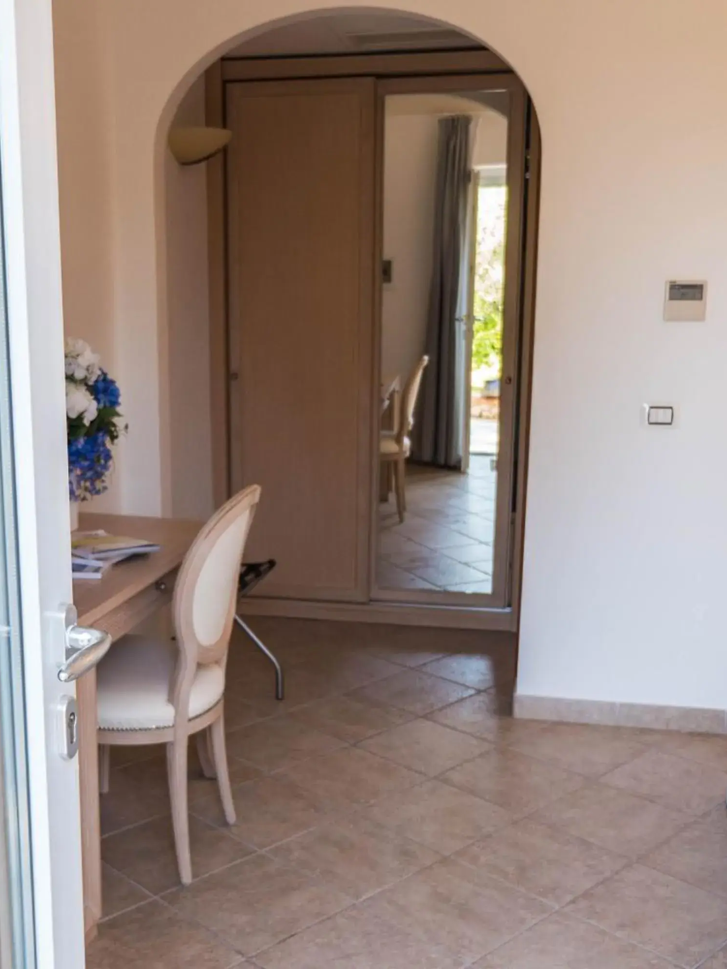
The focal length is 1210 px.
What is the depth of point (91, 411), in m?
2.832
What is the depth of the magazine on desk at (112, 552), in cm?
285.0
